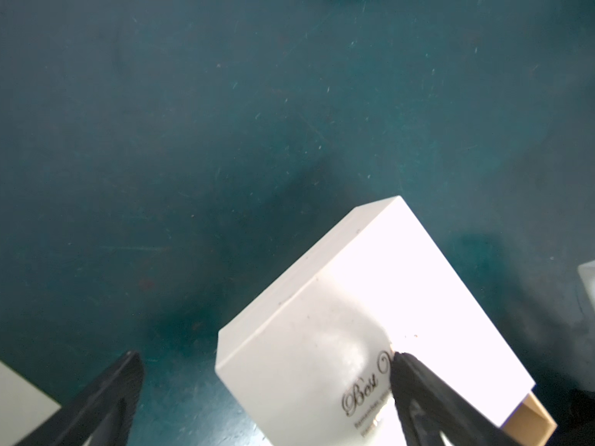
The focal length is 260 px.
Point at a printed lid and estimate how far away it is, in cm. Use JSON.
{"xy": [362, 304], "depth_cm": 9.1}
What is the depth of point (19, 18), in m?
0.115
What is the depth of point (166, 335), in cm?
11.6
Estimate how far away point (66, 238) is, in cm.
11.3
